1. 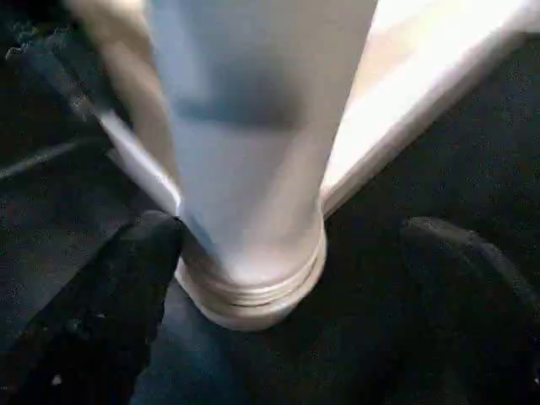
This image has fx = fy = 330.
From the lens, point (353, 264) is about 18.5 centimeters away.
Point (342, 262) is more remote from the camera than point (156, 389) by 3.5 centimeters.
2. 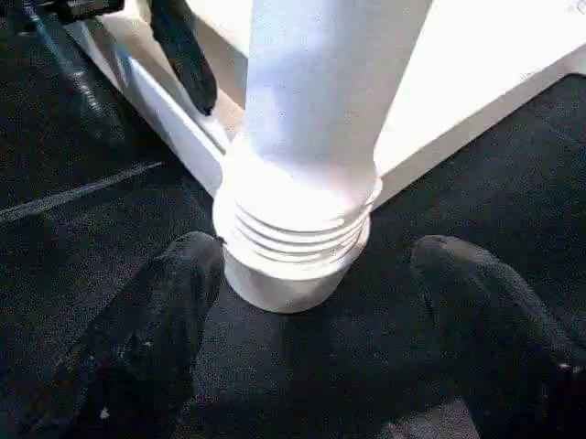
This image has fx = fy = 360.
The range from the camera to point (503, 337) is 7.1 centimeters.
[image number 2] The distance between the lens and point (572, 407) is 5.8 centimeters.
